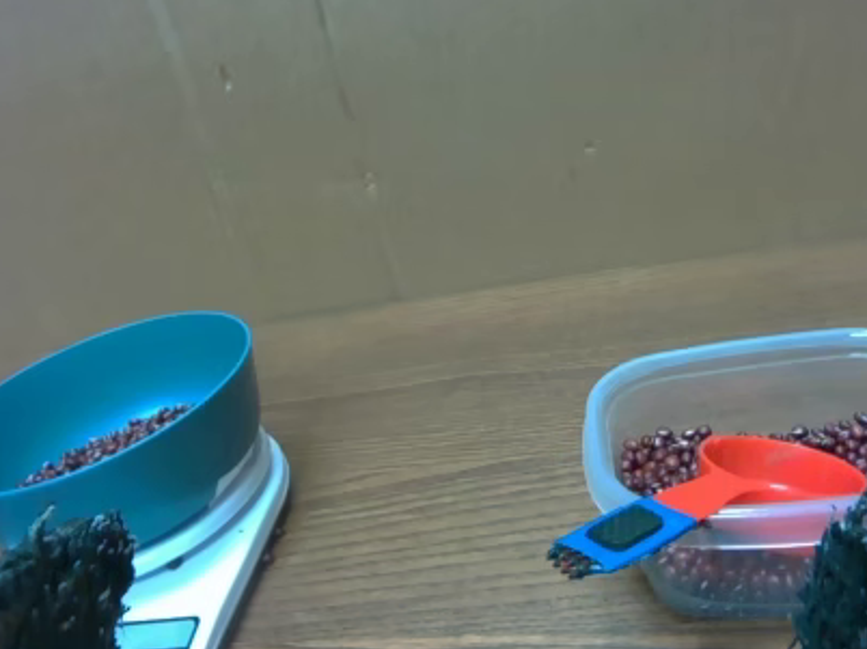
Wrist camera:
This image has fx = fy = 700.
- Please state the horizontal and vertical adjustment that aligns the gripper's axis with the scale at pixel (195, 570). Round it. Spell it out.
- left: fourteen centimetres and down: twenty centimetres
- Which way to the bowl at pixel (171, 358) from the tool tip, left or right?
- left
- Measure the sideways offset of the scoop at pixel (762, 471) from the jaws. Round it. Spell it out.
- right: twelve centimetres
